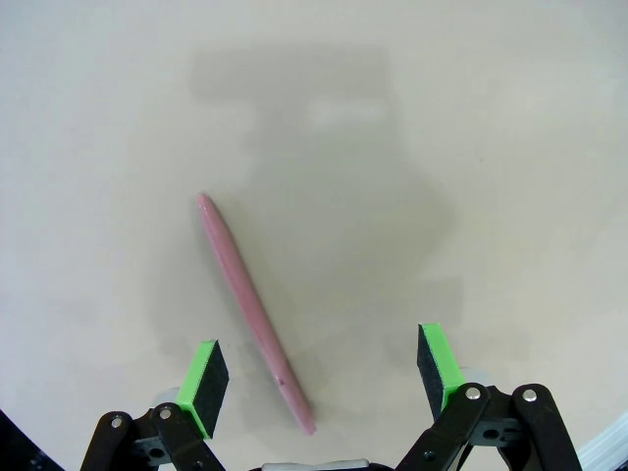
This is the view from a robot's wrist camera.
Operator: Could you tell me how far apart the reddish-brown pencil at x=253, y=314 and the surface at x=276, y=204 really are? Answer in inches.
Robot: Approx. 2.1 in
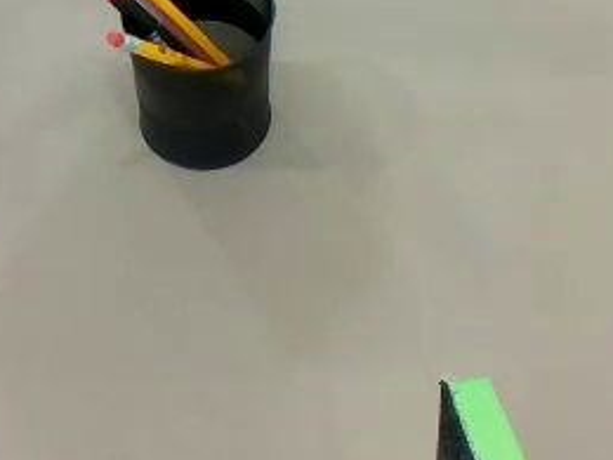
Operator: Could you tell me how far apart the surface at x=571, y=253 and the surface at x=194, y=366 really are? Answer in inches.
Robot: Approx. 9.1 in
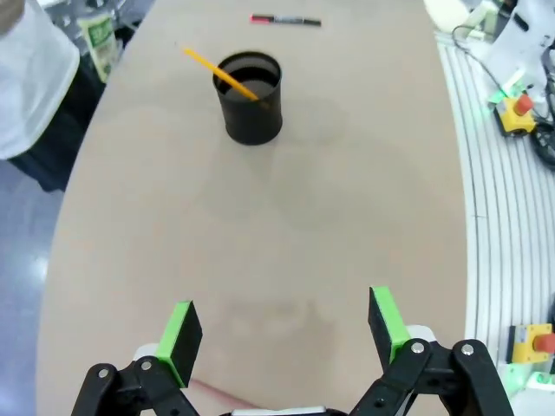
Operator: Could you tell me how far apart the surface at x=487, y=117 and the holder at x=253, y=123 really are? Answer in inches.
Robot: Approx. 23.0 in
